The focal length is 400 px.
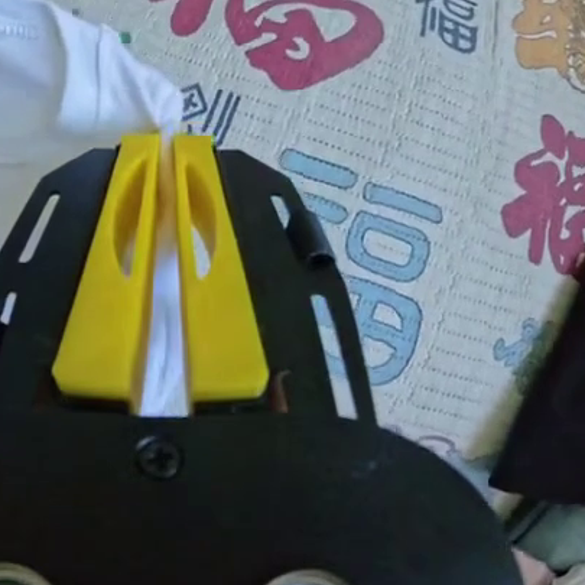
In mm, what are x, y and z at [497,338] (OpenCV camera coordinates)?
(158, 44, 311)

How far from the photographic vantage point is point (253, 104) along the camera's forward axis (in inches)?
11.17

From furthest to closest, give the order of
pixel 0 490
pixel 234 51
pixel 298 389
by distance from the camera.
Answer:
pixel 234 51 → pixel 298 389 → pixel 0 490

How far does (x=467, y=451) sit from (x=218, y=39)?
0.384 metres

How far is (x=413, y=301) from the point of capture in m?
0.303

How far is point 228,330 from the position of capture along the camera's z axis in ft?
0.240

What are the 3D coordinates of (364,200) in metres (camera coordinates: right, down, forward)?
(0.054, -0.064, 0.295)

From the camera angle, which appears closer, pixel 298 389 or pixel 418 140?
pixel 298 389

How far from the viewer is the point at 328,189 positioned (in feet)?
0.958

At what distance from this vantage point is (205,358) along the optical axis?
69 millimetres

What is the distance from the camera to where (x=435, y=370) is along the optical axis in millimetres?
306

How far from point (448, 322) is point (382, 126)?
154 millimetres

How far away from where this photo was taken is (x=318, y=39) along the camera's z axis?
288mm

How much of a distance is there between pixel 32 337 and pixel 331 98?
0.940 ft

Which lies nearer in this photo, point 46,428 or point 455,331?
point 46,428

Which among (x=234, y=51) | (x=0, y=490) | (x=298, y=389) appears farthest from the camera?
(x=234, y=51)

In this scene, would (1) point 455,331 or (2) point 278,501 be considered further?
(1) point 455,331

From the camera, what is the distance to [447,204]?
304 mm

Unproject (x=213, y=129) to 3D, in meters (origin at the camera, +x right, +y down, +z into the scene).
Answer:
(-0.057, -0.120, 0.282)

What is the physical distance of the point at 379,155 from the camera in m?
0.296

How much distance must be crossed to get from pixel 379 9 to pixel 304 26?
0.073 m

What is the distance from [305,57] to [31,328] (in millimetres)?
301

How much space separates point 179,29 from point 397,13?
0.638 feet
